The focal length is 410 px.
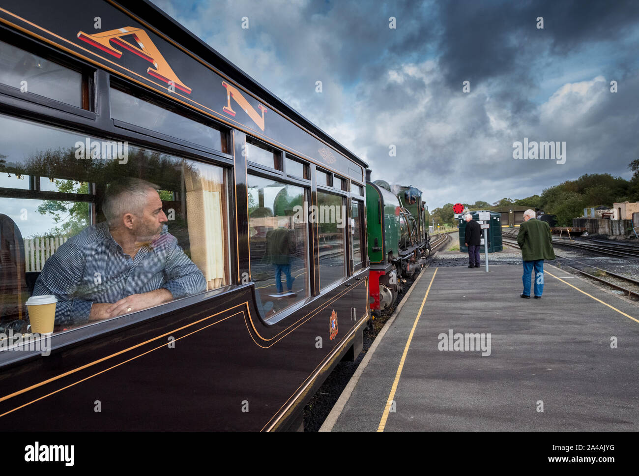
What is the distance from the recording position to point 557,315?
7.12 meters

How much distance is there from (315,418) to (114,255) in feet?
9.49

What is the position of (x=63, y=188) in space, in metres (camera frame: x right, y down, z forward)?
(-1.33, -0.26, 2.14)

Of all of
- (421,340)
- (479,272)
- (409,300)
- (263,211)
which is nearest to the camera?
(263,211)

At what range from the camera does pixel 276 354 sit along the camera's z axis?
2.82 meters

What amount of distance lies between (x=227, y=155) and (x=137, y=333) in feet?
3.76

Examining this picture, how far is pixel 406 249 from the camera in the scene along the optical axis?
39.4 ft

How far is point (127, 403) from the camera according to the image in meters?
1.54

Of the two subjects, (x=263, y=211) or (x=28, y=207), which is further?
(x=263, y=211)

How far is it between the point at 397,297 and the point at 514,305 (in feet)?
9.77

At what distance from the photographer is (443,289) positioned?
34.2 ft

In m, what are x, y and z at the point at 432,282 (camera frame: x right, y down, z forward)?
(3.23, 1.28, 11.85)

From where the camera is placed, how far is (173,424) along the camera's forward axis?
1764 mm

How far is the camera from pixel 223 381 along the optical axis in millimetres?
2145

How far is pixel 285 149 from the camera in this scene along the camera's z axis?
313cm

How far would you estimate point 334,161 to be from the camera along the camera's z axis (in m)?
4.63

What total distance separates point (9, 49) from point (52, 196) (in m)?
1.04

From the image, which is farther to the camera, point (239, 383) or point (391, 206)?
point (391, 206)

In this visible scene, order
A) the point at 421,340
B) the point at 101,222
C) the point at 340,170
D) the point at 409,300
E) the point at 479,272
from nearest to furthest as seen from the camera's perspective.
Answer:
the point at 101,222, the point at 340,170, the point at 421,340, the point at 409,300, the point at 479,272

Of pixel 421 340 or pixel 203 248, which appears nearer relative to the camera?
pixel 203 248

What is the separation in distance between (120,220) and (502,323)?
641cm

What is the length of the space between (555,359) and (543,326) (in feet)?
5.43

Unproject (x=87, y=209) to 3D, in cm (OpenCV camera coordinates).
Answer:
(-124, -15, 220)
